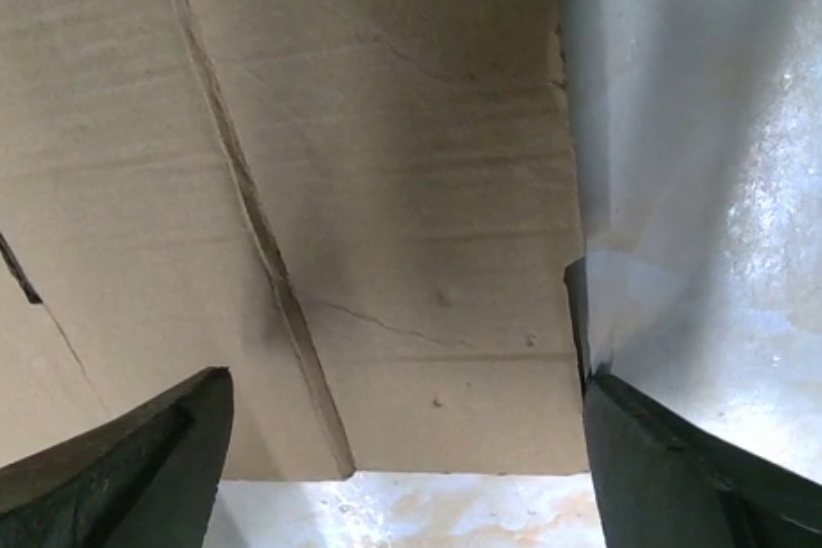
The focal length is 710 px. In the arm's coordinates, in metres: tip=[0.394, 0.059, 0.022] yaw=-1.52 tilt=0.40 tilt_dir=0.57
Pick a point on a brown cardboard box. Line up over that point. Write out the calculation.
Brown cardboard box: pixel (247, 101)
Going straight down, the gripper lands at: (410, 363)
Offset right in the picture ≈ -0.031 m
Offset up in the picture ≈ 0.058 m
Picture right, in the arm's axes = (cos(yaw), sin(yaw)) = (cos(-1.52), sin(-1.52)) = (0.051, -0.999)
Picture up, in the arm's axes = (-sin(yaw), cos(yaw)) = (0.999, 0.051)
Move = offset right × picture right + offset up × picture up = -0.031 × (0.051, -0.999) + 0.058 × (0.999, 0.051) = (0.056, 0.034) m
New position = tip + move = (0.394, 0.059) + (0.056, 0.034) = (0.450, 0.093) m
Distance to move = √(0.056² + 0.034²) = 0.066 m
Already lined up (within 0.02 m)? 0.066 ≥ 0.02, so no
